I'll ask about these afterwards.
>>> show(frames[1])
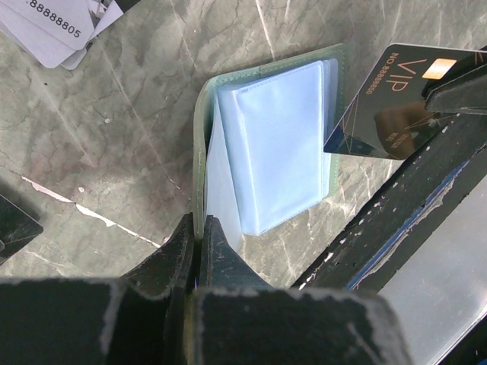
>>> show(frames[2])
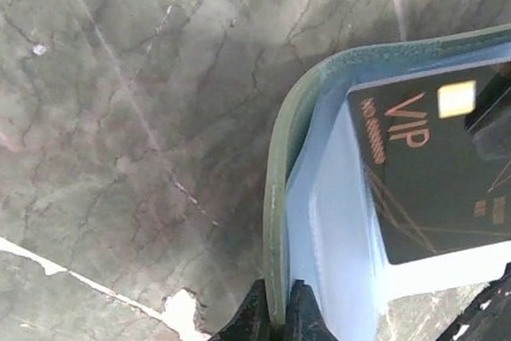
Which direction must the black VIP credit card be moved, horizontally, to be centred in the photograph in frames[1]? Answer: Left
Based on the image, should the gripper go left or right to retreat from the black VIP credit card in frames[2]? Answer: Left
